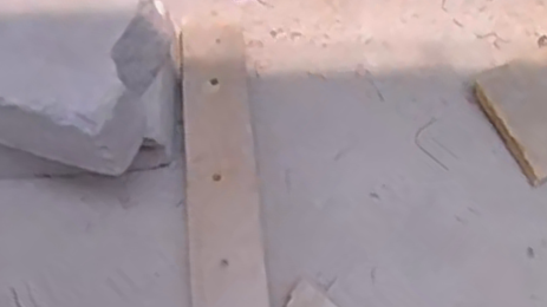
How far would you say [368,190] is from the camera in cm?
71.0

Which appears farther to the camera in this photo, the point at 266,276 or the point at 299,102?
the point at 299,102

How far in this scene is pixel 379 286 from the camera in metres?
0.66

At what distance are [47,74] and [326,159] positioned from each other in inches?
9.49

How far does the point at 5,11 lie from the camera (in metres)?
0.64

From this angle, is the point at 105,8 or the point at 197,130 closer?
the point at 105,8

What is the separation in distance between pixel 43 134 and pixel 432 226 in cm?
31.4

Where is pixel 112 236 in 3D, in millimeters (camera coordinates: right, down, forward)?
(-132, 68, 711)

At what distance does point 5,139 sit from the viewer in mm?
663

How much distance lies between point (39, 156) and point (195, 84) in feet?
0.48

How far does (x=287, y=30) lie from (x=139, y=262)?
0.865 feet

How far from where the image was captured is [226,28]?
2.534ft

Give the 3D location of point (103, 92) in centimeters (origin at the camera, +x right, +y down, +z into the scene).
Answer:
(-11.8, -4.3, 59.6)

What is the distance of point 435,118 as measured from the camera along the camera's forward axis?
0.74 m

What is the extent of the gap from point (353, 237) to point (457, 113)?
152 mm

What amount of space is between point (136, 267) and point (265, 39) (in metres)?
0.24

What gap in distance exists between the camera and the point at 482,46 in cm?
78.7

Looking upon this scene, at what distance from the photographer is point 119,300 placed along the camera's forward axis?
678mm

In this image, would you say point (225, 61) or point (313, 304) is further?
point (225, 61)

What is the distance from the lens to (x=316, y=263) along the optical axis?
2.194 feet

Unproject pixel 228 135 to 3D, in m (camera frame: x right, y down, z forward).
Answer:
(-0.037, -0.015, 0.703)
